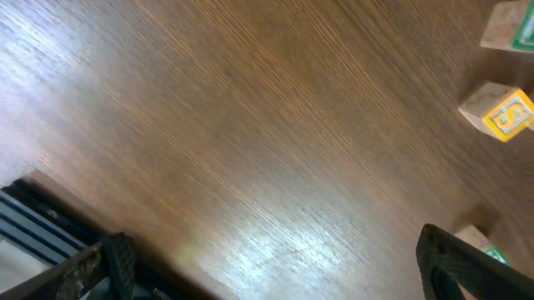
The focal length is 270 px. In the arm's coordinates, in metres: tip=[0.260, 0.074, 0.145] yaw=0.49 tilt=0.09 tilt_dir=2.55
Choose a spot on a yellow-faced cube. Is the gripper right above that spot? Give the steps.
Yellow-faced cube: pixel (497, 107)
Spot straight below the gripper: (274, 123)
Gap right in the image ≈ 0.165 m
Gap up in the image ≈ 0.024 m
Image right, in the arm's axes = (cos(yaw), sin(yaw)) = (cos(0.49), sin(0.49)) = (0.882, 0.471)
Image up, in the arm's axes = (-sin(yaw), cos(yaw)) = (-0.471, 0.882)
Move = gap right × image right + gap up × image up = 0.165 × (0.882, 0.471) + 0.024 × (-0.471, 0.882) = (0.134, 0.099) m
New position = tip + move = (0.260, 0.074) + (0.134, 0.099) = (0.394, 0.173) m
Length of the move = √(0.134² + 0.099²) = 0.167 m
Lined up (within 0.02 m)? 0.167 ≥ 0.02, so no
